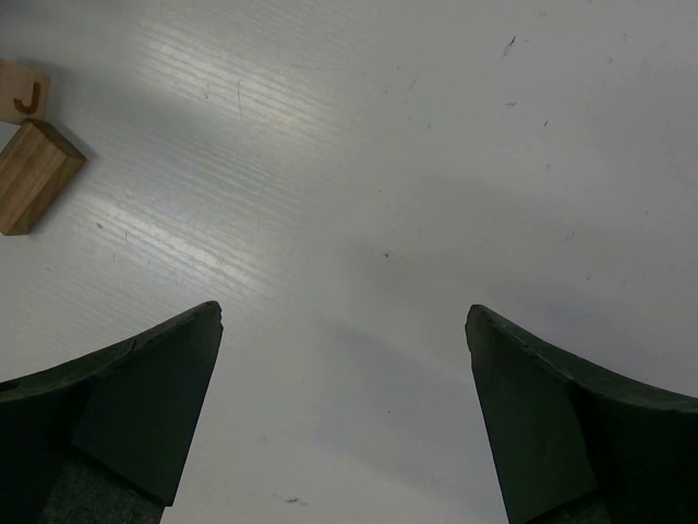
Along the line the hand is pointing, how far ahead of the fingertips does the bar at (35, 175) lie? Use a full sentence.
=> Along where the gripper points, the separation between its tips and the bar at (35, 175) is 0.097 meters.
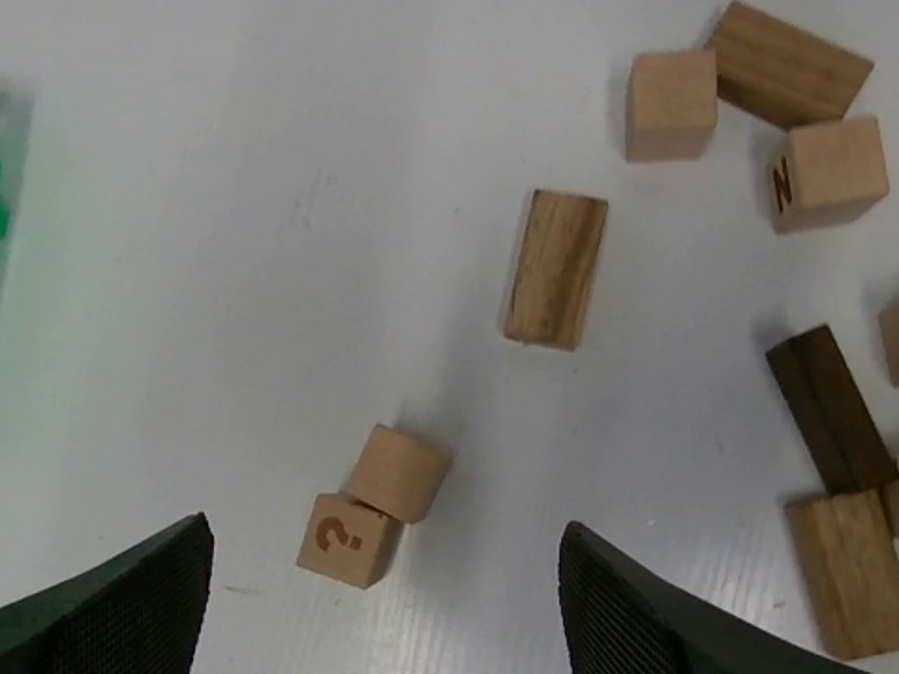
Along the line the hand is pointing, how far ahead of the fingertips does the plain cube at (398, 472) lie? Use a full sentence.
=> Along where the gripper points, the separation between its tips and the plain cube at (398, 472) is 0.091 meters.
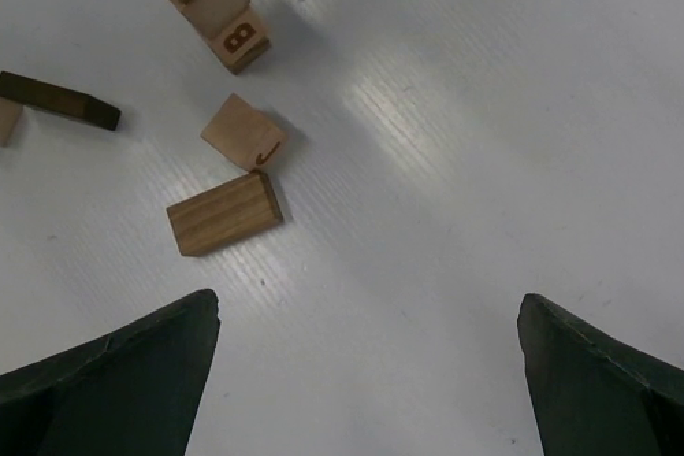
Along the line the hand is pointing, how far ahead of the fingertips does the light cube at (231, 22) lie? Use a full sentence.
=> Along where the gripper points, the separation between its tips and the light cube at (231, 22) is 0.178 meters.
